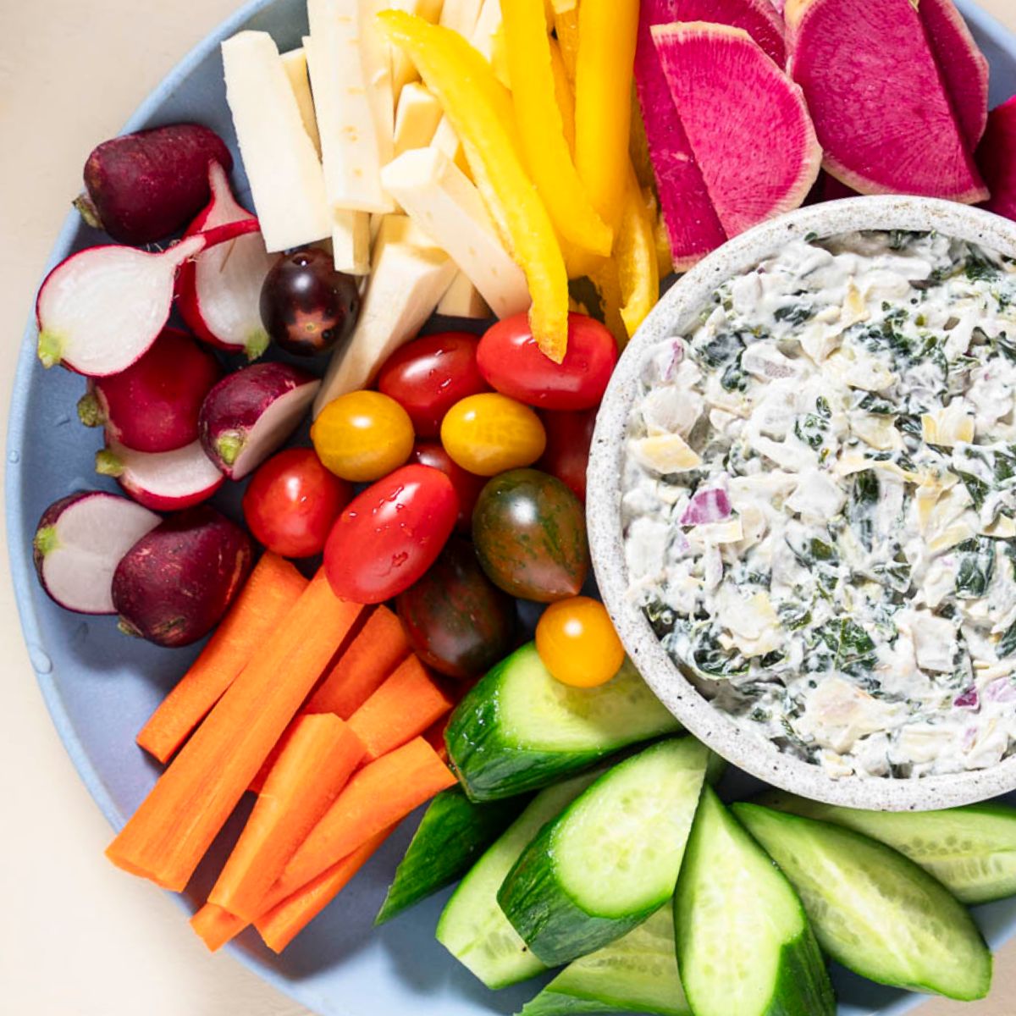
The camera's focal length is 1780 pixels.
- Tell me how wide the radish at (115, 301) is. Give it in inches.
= 1.1
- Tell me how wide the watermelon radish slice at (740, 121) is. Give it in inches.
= 1.1
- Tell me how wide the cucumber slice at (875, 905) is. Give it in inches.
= 1.1
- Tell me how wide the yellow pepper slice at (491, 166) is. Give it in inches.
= 0.4
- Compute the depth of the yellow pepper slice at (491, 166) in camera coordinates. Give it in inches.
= 15.7
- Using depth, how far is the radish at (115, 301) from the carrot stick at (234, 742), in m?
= 0.108
